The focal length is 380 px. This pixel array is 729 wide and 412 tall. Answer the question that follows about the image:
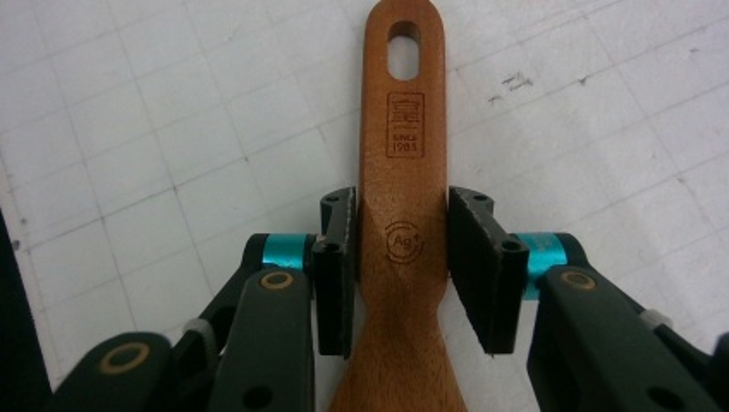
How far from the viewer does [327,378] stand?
101 millimetres

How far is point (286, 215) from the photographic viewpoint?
0.110 m

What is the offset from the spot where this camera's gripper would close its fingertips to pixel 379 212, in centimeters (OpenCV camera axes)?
(-0.5, -0.5, -2.4)

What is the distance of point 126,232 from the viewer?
0.368 feet

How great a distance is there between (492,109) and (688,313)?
0.079 metres

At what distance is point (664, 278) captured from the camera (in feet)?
0.343

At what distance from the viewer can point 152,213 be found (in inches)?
4.45

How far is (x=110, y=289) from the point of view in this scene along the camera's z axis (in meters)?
0.110

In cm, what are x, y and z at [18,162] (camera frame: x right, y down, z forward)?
(-10.9, -1.4, 11.7)

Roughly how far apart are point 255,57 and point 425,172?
2.78 inches

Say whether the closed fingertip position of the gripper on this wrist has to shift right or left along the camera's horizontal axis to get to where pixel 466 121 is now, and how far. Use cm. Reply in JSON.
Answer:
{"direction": "right", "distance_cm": 2.2}

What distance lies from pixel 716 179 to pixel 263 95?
0.454ft

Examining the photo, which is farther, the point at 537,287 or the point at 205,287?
the point at 205,287

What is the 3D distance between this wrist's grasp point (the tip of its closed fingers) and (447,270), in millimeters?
29

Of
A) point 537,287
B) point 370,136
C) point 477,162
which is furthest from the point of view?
point 477,162

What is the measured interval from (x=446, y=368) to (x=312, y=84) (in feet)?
0.293

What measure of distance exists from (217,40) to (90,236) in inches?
2.87

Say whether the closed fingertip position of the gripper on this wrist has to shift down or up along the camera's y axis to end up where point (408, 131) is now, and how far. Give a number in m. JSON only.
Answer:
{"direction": "up", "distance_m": 0.025}

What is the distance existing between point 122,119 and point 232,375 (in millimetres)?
106

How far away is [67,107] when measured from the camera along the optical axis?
0.119 m

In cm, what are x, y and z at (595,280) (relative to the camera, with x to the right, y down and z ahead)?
(3.9, 1.3, 6.3)

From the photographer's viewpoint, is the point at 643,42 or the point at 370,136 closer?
the point at 370,136

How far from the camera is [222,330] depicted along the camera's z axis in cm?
6.7

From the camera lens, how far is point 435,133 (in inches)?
3.59

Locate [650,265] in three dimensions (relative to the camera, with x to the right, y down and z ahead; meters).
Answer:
(0.081, 0.017, 0.105)

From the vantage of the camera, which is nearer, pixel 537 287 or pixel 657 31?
pixel 537 287

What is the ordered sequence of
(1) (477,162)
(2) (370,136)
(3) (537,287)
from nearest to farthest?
(3) (537,287)
(2) (370,136)
(1) (477,162)
